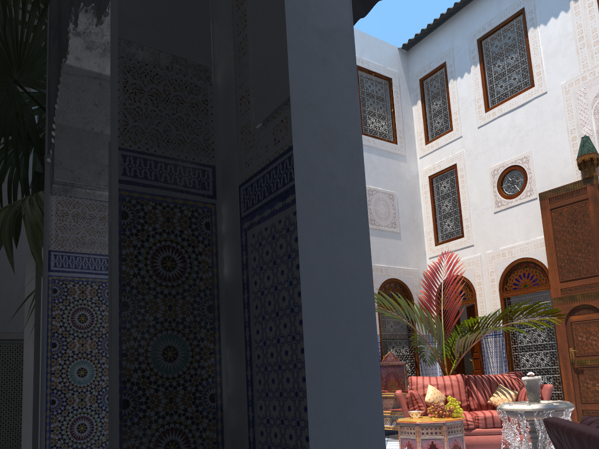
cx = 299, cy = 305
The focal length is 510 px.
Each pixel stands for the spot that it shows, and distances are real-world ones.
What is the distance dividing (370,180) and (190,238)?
18.0 ft

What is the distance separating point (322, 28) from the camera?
0.89 meters

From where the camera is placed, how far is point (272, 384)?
1.13 meters

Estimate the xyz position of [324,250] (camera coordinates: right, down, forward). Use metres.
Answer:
(0.04, -0.09, 0.82)

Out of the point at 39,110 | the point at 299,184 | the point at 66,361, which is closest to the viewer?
the point at 299,184

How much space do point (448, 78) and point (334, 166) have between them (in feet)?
22.0

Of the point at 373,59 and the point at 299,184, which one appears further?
the point at 373,59

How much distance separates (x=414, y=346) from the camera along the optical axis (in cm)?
644

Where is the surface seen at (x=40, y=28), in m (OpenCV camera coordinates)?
(-1.51, -1.61, 2.98)

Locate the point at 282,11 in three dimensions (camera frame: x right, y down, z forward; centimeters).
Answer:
(-4, -65, 114)

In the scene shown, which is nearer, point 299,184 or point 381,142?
point 299,184

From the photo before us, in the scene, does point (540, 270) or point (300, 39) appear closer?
point (300, 39)

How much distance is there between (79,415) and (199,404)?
3.55 ft

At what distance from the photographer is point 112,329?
1.18m

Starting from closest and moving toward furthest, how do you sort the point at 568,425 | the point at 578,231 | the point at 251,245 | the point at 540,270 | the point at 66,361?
the point at 251,245 < the point at 568,425 < the point at 66,361 < the point at 578,231 < the point at 540,270

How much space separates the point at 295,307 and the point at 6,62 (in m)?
2.94

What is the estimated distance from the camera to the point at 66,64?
2.21 meters

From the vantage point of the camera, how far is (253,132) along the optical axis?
1.24 meters

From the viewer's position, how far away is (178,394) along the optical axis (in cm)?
127

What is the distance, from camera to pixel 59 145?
7.27ft

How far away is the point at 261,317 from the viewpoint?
1.18 m

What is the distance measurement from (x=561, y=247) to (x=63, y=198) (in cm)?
478

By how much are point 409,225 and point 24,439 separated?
5032 millimetres
